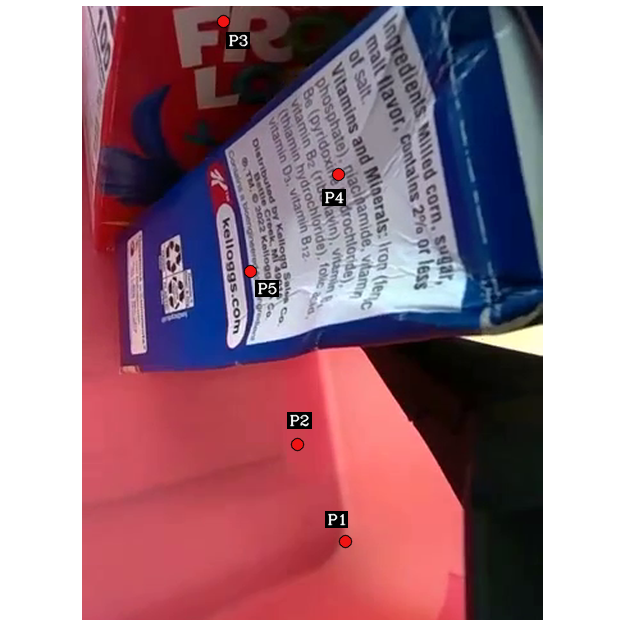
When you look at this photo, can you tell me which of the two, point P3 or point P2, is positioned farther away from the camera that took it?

Point P2

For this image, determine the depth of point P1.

~17.4 cm

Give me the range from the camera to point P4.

~6.4 cm

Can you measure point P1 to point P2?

~4.4 cm

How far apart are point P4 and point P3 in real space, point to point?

~3.9 cm

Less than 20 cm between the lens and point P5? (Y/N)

Y

